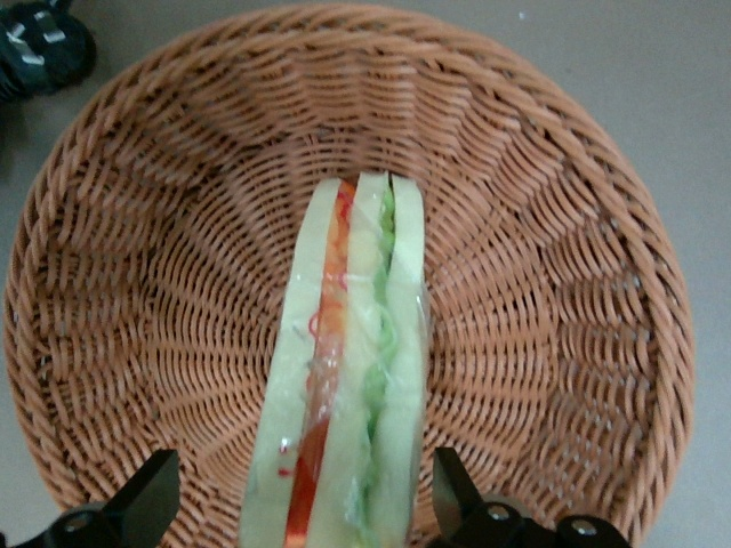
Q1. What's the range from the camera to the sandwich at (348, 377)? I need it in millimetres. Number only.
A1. 131

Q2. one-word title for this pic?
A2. Sandwich

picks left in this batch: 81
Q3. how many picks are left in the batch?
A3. 81 picks

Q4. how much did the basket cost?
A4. Can't tell the basket's price from the photo.

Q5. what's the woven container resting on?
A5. It's resting on a plain grey surface.

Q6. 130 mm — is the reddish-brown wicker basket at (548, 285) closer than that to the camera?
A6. No.

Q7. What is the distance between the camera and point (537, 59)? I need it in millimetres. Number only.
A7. 205

